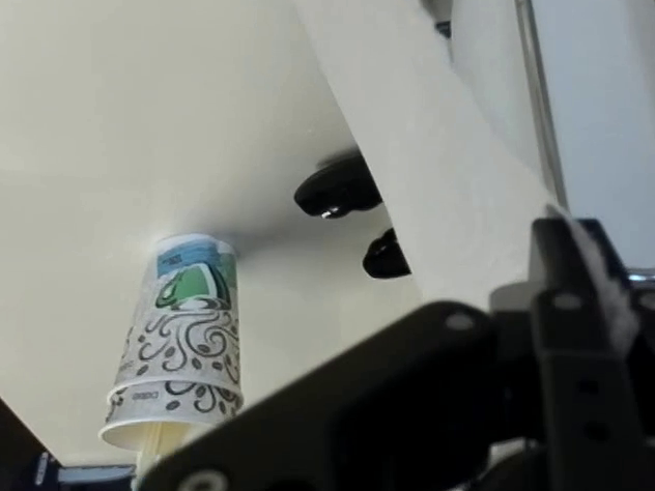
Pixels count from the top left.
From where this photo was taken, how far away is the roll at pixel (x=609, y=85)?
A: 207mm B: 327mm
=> A
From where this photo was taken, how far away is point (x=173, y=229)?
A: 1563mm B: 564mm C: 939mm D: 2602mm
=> B
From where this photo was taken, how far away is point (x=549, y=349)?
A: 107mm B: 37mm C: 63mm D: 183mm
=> A
